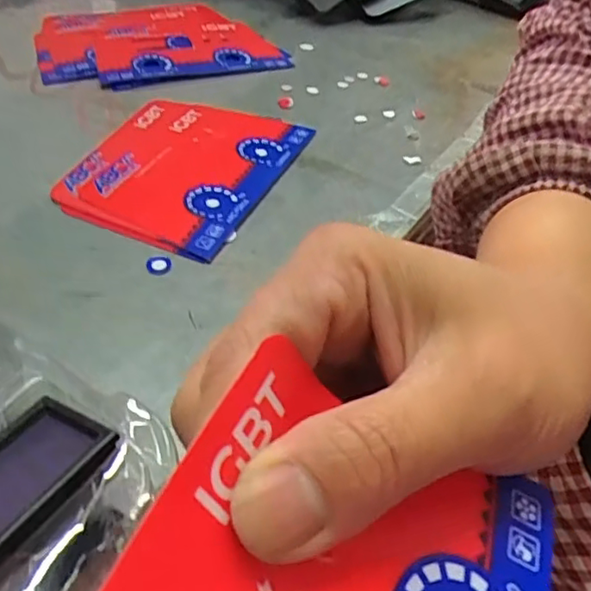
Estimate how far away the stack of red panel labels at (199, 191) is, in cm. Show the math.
Edge pixels: (50, 196), (314, 130)
Real size ≈ 15.9 cm
Size in the image = √((314 − 50)² + (196 − 130)²) = 272 px
Focal length ≈ 610 px
Distance = focal length × real size / size in the image = 610 × 15.9 / 272 = 35.7 cm
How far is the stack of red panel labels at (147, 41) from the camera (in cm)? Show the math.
Edge pixels: (40, 74), (286, 52)
Real size ≈ 18.5 cm
Size in the image = √((286 − 40)² + (74 − 52)²) = 247 px
Distance = focal length × real size / size in the image = 610 × 18.5 / 247 = 45.7 cm
